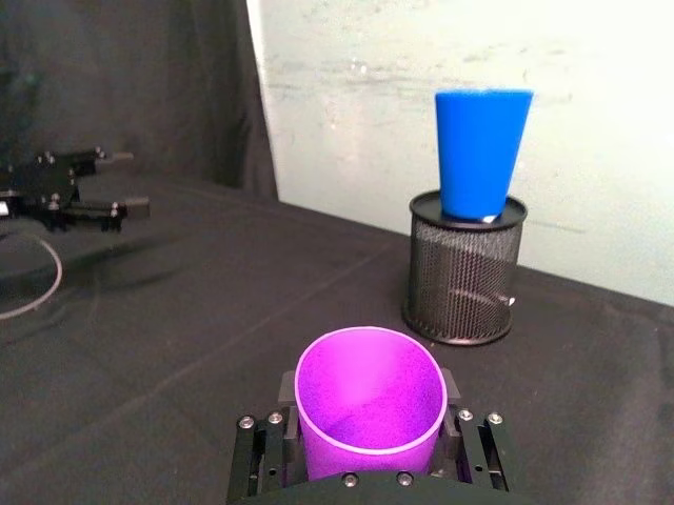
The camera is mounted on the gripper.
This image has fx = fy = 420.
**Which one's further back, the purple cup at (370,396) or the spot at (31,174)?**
The spot at (31,174).

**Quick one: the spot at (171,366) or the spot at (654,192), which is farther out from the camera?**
The spot at (654,192).

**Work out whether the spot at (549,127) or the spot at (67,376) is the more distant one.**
The spot at (549,127).

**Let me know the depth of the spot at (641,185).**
About 554 mm.

